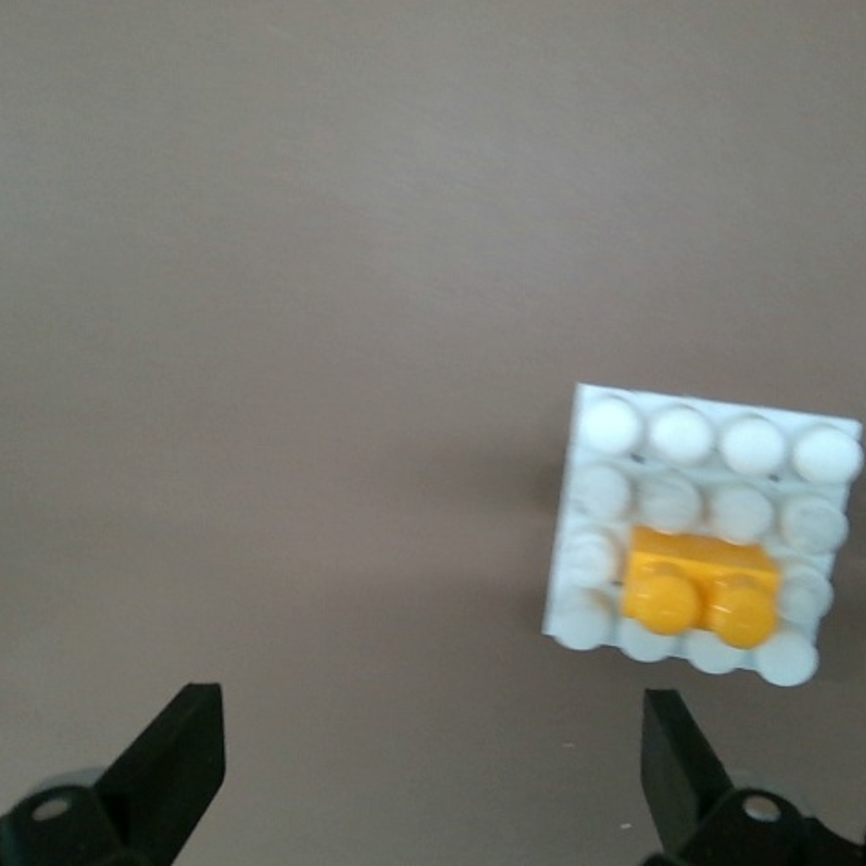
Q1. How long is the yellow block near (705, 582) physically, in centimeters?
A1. 6.1 centimeters

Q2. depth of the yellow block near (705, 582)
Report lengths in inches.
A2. 11.7 inches

